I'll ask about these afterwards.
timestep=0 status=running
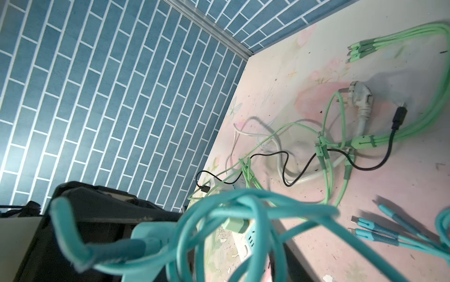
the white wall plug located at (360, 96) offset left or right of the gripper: 17.6 cm right
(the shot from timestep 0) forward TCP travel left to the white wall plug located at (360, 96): 15.1 cm
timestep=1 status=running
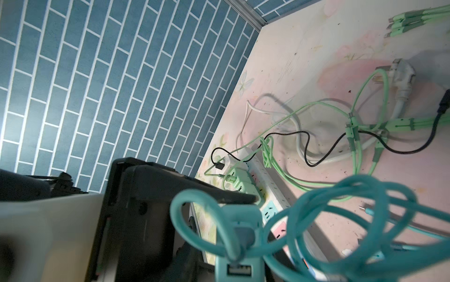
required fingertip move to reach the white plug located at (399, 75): 21.6 cm right; 7.4 cm up; 15.1 cm forward
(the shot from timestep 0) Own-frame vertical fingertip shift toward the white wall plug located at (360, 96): up
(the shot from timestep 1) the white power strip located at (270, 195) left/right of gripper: right
